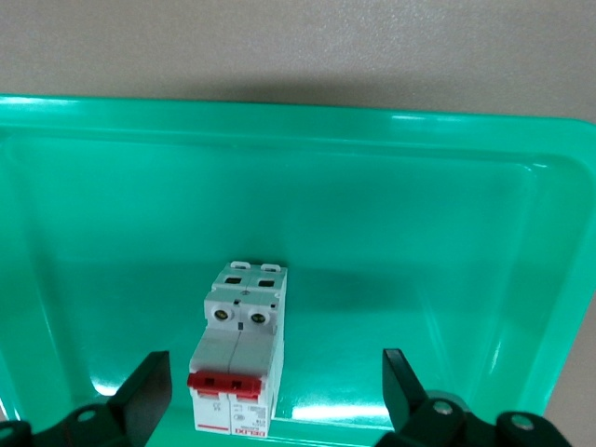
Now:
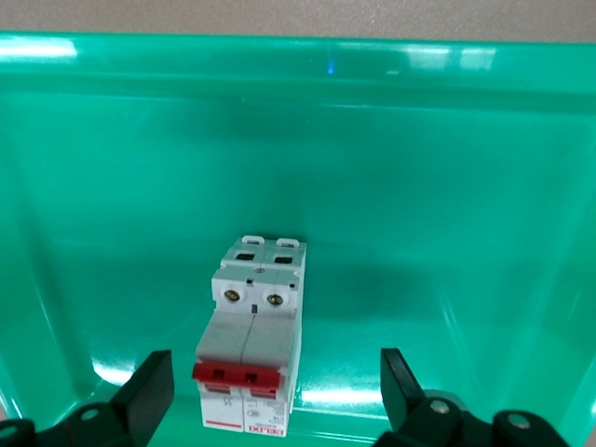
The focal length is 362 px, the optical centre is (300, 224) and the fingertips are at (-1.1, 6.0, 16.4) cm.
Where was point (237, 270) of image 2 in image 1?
[225, 292]
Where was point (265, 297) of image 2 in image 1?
[250, 316]
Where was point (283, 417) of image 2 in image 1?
[265, 420]
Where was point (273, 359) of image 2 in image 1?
[256, 368]
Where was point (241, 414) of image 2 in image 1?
[228, 418]
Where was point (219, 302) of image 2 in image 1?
[210, 320]
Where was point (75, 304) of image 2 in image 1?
[77, 322]
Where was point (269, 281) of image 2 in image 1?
[253, 302]
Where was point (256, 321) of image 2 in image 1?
[242, 337]
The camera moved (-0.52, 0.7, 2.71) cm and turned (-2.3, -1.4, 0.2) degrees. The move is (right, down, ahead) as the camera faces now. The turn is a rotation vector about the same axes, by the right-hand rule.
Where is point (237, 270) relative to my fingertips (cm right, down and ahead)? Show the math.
Same point in image 1: (225, 292)
Lens distortion: small
With the camera's turn undone = (225, 292) rotated by (2.3, 1.4, -0.2) degrees = (235, 277)
Shift in y = 277 − 270 = 7 px, too small to triangulate
Estimated depth ≈ 15.4 cm
Right of the camera = (x − centre x) × depth / focal length = (237 − 300) × 15.4 / 362 = -2.7 cm
Down from the camera = (y − centre y) × depth / focal length = (270 − 224) × 15.4 / 362 = 2.0 cm
Offset = (right, down, depth) − fingertips = (-2.7, 2.0, 15.4) − (-1.1, 6.0, 16.4) = (-1.6, -4.0, -1.0) cm
Would the fingertips close on that exact spot? no
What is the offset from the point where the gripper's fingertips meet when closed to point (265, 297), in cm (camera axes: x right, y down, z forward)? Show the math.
Same point in image 1: (250, 316)
Lens distortion: small
With the camera's turn undone = (250, 316) rotated by (2.3, 1.4, -0.2) degrees = (260, 301)
Shift in x = 260 − 265 = -5 px, too small to triangulate
Estimated depth ≈ 14.8 cm
Right of the camera = (x − centre x) × depth / focal length = (265 − 300) × 14.8 / 362 = -1.4 cm
Down from the camera = (y − centre y) × depth / focal length = (297 − 224) × 14.8 / 362 = 3.0 cm
Offset = (right, down, depth) − fingertips = (-1.4, 3.0, 14.8) − (-1.1, 6.0, 16.4) = (-0.3, -3.0, -1.6) cm
Would the fingertips close on that exact spot? no
